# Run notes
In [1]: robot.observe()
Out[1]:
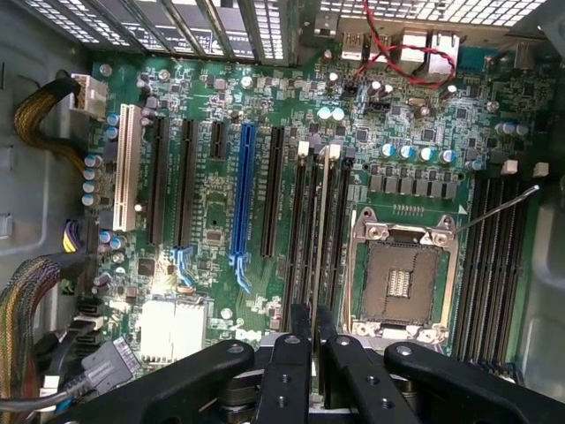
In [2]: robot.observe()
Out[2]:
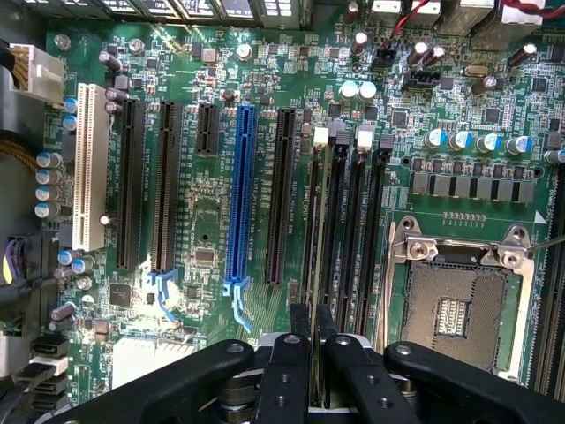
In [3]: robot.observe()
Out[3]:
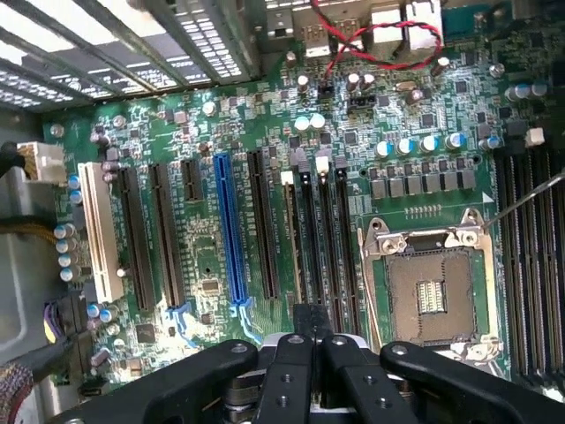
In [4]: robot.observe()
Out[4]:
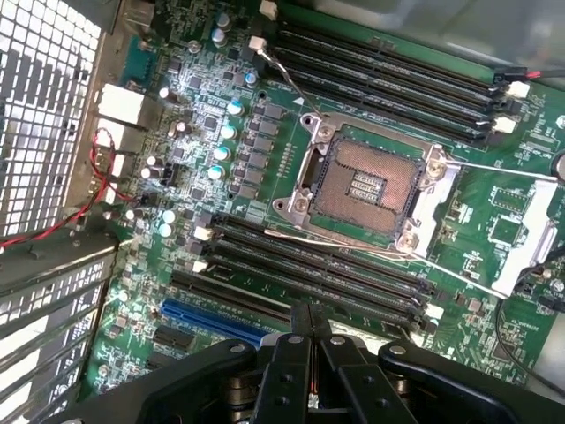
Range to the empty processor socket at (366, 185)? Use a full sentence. In camera coordinates, the empty processor socket at (366, 185) has a depth of 8.5 inches.
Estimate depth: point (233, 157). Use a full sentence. The estimated depth of point (233, 157) from the camera is 8.7 inches.
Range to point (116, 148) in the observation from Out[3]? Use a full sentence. Seen from the camera, point (116, 148) in the observation from Out[3] lies at a depth of 8.5 inches.
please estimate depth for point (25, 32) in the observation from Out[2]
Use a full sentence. Point (25, 32) in the observation from Out[2] appears at a camera distance of 7.1 inches.
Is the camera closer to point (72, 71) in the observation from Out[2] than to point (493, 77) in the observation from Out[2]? No.
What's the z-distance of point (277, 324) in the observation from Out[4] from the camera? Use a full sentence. The camera is separated from point (277, 324) in the observation from Out[4] by 9.1 inches.
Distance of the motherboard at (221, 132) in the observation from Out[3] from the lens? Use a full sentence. The motherboard at (221, 132) in the observation from Out[3] appears at a camera distance of 8.4 inches.
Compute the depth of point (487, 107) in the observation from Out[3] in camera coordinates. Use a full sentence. The camera is separated from point (487, 107) in the observation from Out[3] by 7.9 inches.
